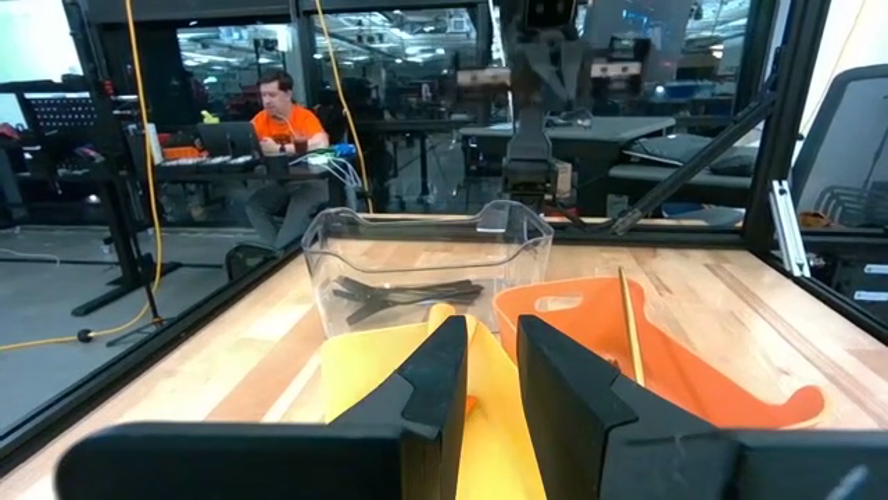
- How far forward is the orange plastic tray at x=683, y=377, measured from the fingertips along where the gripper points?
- 0.205 m along the approach axis.
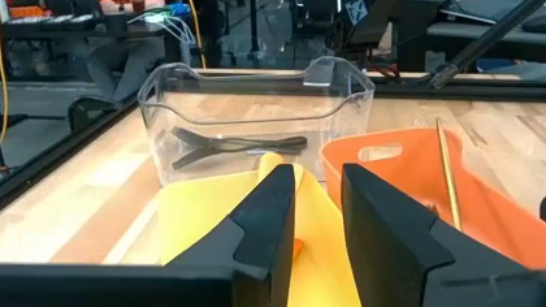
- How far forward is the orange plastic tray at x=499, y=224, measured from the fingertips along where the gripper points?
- 0.202 m along the approach axis.
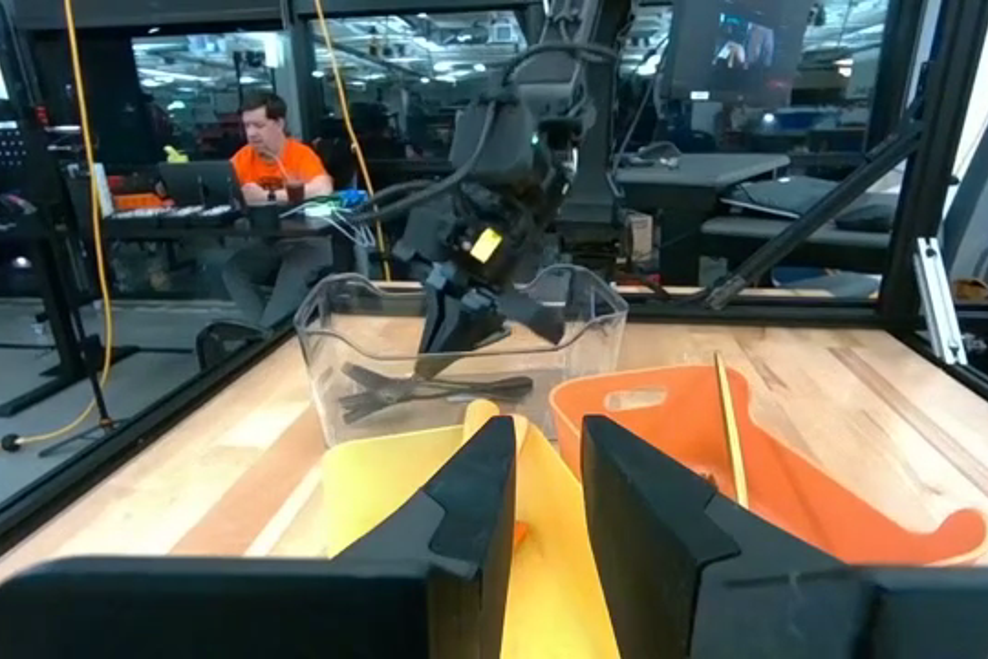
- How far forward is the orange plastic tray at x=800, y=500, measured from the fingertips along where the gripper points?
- 0.204 m along the approach axis.
